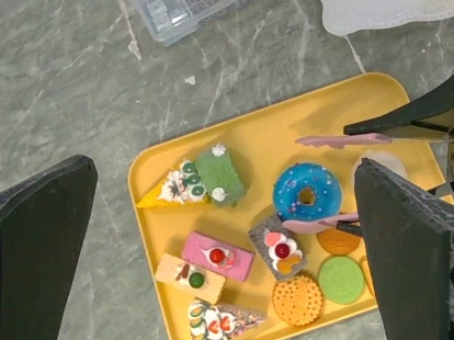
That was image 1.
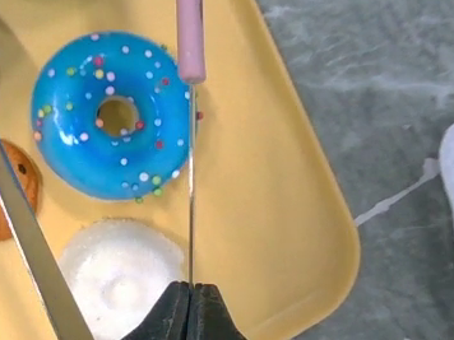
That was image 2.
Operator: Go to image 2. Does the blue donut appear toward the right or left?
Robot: left
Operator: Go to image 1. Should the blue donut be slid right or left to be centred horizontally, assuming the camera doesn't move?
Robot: left
